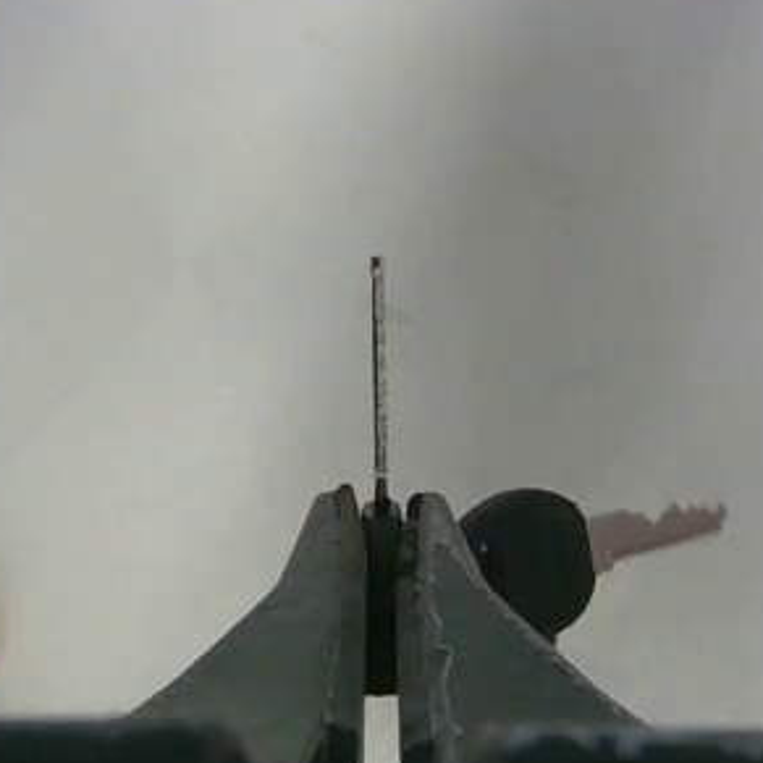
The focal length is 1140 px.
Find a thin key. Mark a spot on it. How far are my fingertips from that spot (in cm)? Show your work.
Where the fingertips would meet: at (386, 514), depth ≈ 15.0 cm
Thin key: at (622, 533), depth ≈ 31.4 cm
Ahead = object depth - fingertip depth = 31.4 - 15.0 = 16.4 cm
Right of the fingertips ≈ 6.4 cm
Down from the fingertips ≈ 2.4 cm
Straight-line distance = √(ahead² + right² + down²) = √(16.4² + 6.4² + 2.4²) = 17.8 cm
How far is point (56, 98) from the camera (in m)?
0.34
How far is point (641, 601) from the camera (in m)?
0.31
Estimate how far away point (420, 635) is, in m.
0.10
